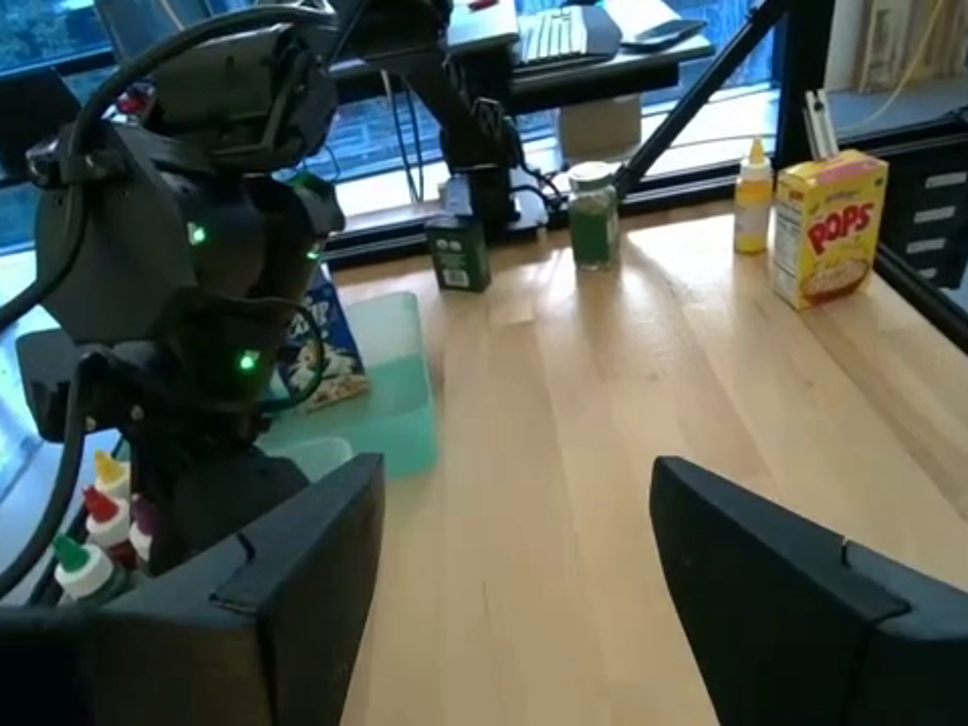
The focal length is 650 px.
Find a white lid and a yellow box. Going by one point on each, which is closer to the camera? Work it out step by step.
White lid: at (83, 581), depth ≈ 37.7 cm
Yellow box: at (827, 190), depth ≈ 53.4 cm
Compare the depths: 37.7 < 53.4
Answer: white lid
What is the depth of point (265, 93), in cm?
27.6
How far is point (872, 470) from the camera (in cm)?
44.2
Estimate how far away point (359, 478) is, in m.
0.093
